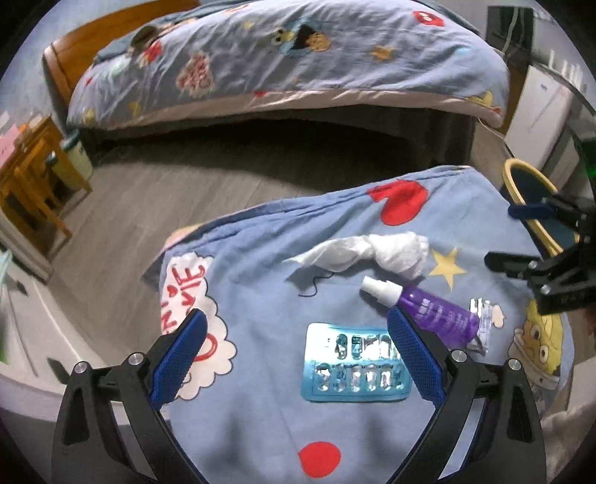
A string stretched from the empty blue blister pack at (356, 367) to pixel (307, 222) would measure 0.153 meters.
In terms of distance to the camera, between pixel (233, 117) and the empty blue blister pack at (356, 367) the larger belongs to pixel (233, 117).
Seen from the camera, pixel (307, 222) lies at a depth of 0.246 meters.
